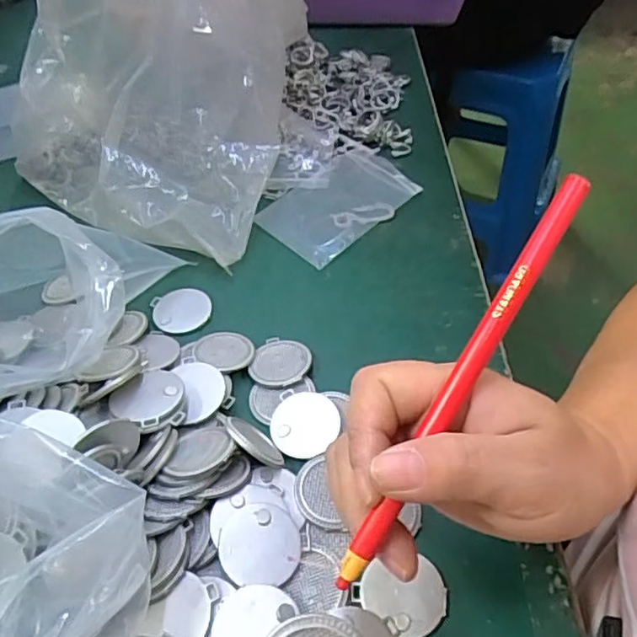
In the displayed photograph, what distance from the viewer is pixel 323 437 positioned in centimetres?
34.8

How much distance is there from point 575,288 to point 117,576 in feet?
4.476

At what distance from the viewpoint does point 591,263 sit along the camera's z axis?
1.464m

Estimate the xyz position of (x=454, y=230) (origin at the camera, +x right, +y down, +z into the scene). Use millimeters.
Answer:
(108, -70, 475)

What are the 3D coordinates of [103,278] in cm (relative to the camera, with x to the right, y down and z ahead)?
(-11.5, -2.1, 31.8)

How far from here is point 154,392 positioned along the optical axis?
0.339 metres

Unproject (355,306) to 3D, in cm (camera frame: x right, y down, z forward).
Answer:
(2.6, -0.9, 42.2)

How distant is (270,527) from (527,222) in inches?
46.12

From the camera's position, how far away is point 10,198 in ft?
1.707

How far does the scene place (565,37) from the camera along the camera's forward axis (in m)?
1.100

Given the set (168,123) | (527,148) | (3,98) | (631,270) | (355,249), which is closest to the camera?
(355,249)

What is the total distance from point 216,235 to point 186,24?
162mm

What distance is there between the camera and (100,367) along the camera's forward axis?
362 millimetres

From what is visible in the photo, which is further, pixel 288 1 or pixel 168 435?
pixel 288 1

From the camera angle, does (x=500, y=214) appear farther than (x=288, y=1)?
Yes

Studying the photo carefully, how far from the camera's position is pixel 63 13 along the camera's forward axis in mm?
441

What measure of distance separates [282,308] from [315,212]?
10.3cm

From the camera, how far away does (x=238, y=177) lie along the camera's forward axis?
468 mm

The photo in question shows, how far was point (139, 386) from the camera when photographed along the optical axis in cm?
34.4

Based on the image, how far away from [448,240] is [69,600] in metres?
0.355

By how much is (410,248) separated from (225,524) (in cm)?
25.7

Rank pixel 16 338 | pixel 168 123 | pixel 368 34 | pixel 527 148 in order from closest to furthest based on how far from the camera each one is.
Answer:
pixel 16 338 → pixel 168 123 → pixel 368 34 → pixel 527 148

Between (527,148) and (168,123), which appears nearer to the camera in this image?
(168,123)
